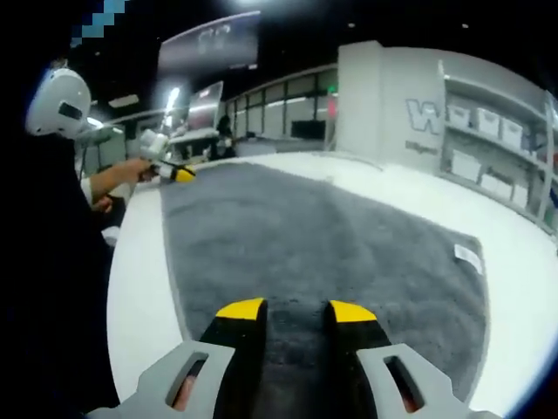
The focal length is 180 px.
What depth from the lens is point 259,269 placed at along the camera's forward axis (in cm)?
15.4

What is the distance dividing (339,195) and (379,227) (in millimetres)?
122

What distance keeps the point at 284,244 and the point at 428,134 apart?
277.4 centimetres

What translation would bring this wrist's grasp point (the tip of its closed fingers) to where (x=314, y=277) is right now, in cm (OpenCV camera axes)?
(0.8, -0.6, 1.9)

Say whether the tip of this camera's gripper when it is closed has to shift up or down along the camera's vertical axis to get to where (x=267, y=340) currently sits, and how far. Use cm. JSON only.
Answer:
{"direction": "down", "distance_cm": 1.9}

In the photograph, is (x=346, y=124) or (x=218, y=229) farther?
(x=346, y=124)

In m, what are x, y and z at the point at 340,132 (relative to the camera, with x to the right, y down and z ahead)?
(0.813, -1.399, 2.728)

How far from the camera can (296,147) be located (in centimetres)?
256.0

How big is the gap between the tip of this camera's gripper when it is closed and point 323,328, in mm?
32

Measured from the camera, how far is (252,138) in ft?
9.314

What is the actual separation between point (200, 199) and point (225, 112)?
7020 mm

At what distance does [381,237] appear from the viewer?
0.198m

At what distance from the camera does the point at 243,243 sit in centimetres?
18.9

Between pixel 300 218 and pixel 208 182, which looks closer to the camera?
pixel 300 218

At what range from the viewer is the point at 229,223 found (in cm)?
22.9

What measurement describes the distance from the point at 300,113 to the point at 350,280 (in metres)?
4.601

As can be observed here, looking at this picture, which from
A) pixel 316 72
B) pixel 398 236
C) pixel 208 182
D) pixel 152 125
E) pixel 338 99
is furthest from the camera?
pixel 152 125

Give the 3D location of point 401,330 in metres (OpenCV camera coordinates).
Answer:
(0.075, 0.076, 0.091)

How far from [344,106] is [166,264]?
10.283 feet

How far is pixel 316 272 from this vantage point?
0.498 feet

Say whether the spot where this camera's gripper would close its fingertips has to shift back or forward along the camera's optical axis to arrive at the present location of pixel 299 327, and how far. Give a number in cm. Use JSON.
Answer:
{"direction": "back", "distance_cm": 2.4}

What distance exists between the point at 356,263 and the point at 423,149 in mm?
2735

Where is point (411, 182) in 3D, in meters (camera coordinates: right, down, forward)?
(0.421, -0.124, 0.536)

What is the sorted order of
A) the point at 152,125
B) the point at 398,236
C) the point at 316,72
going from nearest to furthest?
the point at 398,236 → the point at 316,72 → the point at 152,125

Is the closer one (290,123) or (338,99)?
(338,99)

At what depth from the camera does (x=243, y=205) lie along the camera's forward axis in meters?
0.282

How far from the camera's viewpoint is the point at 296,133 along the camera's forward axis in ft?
11.896
